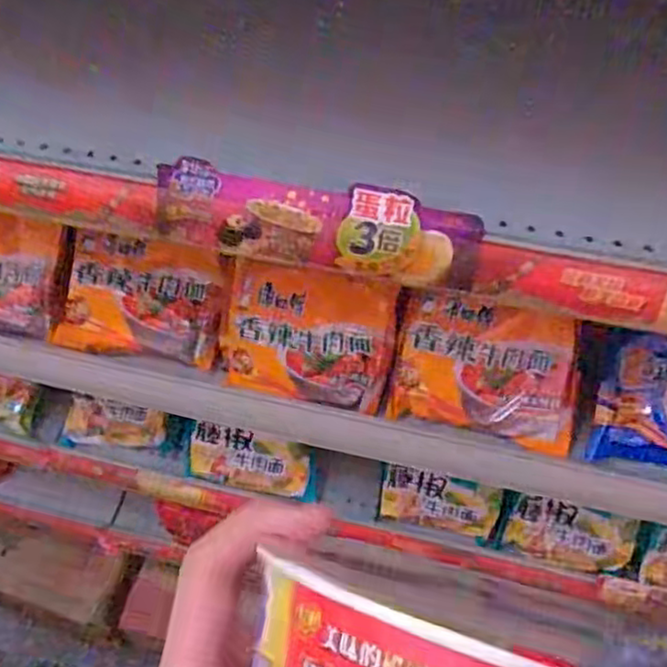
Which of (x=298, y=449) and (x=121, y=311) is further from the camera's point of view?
(x=298, y=449)

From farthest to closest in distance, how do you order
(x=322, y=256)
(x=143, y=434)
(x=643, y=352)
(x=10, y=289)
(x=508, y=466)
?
(x=143, y=434) → (x=508, y=466) → (x=10, y=289) → (x=643, y=352) → (x=322, y=256)

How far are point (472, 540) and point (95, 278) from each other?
487 mm

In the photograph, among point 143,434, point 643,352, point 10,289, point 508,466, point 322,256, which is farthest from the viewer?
point 143,434

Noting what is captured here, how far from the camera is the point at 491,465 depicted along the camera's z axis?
763 millimetres

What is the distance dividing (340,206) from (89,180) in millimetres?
291

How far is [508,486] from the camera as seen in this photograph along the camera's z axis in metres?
0.76

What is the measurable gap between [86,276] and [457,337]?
333 mm

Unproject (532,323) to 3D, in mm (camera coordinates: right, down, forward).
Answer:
(163, -8, 577)

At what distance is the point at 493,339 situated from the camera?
579 millimetres

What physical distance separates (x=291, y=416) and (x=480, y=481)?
219mm

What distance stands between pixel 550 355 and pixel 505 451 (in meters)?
0.20

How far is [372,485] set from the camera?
79.3 centimetres

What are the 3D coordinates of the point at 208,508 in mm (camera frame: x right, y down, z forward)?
(-150, 210, 836)

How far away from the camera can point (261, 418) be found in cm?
79.6

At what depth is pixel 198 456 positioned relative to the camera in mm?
824

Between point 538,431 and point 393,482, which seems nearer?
point 538,431

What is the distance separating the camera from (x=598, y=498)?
744mm

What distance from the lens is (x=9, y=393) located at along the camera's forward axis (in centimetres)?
83.7

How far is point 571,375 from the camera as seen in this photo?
0.58 meters

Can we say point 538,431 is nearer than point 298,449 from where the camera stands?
Yes

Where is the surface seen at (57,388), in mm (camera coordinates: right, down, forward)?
(-332, 67, 831)

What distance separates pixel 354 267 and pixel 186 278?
24.1 centimetres
